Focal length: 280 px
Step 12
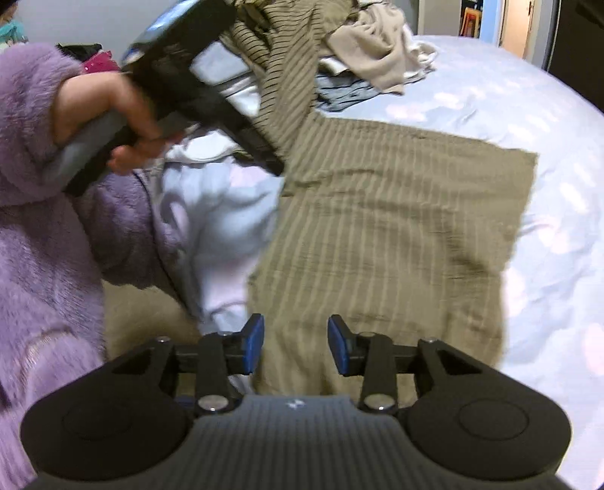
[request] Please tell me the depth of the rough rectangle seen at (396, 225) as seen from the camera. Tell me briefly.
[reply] 254 millimetres from the camera.
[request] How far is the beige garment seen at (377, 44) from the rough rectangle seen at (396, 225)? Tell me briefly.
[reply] Somewhere around 406 millimetres.
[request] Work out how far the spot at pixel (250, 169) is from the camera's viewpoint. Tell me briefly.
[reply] 367 millimetres, roughly.
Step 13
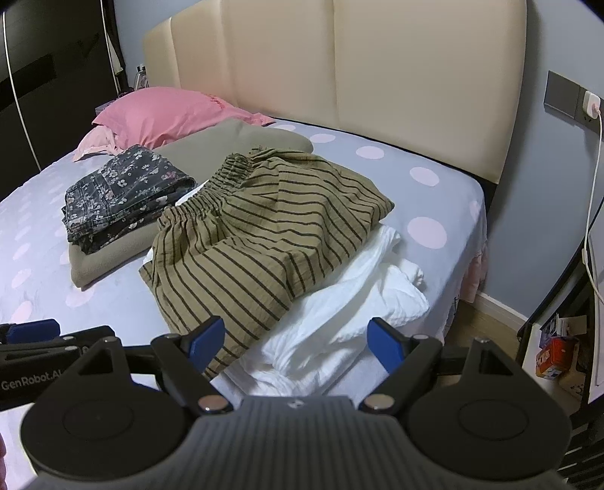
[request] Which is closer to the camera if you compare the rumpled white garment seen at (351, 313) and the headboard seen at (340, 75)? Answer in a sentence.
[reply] That's the rumpled white garment.
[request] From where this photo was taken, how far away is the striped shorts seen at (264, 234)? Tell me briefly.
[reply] 284 millimetres or so.
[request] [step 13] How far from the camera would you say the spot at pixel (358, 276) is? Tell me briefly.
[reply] 249 millimetres from the camera.
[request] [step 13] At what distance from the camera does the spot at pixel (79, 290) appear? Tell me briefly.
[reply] About 347 millimetres from the camera.
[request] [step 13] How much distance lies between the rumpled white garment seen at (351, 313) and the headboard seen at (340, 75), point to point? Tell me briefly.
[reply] Straight line: 622 millimetres.
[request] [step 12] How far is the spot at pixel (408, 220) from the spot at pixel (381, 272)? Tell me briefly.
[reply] About 64 millimetres.
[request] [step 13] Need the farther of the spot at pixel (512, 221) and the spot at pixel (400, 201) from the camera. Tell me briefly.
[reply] Looks like the spot at pixel (512, 221).
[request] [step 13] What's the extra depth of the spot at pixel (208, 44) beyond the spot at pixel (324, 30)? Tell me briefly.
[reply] Roughly 263 millimetres.
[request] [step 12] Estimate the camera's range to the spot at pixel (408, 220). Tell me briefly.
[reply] Around 255 millimetres.
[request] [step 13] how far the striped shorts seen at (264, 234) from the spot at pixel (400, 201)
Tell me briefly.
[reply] Around 280 millimetres, point to point.
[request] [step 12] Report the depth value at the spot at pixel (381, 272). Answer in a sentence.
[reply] I'd estimate 231 millimetres.
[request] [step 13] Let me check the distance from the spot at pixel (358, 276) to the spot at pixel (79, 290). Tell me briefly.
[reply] Best guess: 421 millimetres.
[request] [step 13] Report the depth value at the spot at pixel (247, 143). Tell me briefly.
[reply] Somewhere near 524 millimetres.
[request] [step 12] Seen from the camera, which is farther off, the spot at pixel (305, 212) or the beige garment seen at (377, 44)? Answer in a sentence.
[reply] That's the beige garment seen at (377, 44).
